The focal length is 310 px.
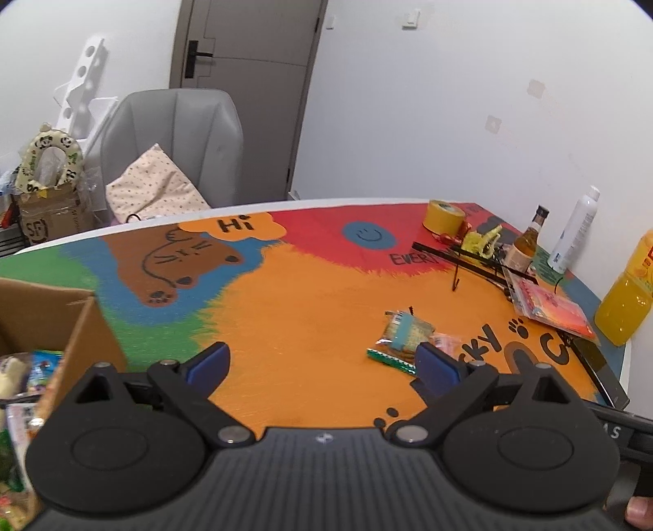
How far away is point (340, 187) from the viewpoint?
1.59 metres

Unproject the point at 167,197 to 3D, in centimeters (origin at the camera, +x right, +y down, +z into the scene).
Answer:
(-47.7, -23.6, 82.9)

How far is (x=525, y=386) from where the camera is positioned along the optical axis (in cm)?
7.4

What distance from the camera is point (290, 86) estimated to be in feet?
5.46

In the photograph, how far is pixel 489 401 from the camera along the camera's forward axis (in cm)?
8.3

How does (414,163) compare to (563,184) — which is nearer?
(563,184)

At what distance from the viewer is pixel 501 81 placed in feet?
2.29

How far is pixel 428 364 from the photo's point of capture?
123 mm

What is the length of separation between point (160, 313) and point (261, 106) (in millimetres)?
1766

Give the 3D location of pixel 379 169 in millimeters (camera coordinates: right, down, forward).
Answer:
(254, -471, 1303)

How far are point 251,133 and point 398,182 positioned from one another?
1076 millimetres

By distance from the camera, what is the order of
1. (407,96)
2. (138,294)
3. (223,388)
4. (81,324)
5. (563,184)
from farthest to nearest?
(407,96) → (563,184) → (138,294) → (223,388) → (81,324)

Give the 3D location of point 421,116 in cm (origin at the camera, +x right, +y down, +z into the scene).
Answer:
(38.2, -61.2, 103.1)

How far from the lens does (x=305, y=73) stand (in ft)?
5.39

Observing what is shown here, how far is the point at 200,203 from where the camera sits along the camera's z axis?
2.898 ft

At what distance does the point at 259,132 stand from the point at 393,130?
3.201 ft

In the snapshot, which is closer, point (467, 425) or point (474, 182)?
point (467, 425)

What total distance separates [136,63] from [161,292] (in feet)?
5.43

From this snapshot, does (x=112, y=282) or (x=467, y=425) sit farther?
(x=112, y=282)

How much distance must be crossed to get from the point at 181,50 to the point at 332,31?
88.1 cm

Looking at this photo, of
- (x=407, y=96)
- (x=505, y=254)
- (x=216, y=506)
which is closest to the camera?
(x=216, y=506)

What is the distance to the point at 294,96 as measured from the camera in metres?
1.73

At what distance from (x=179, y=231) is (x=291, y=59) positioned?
169.8 cm
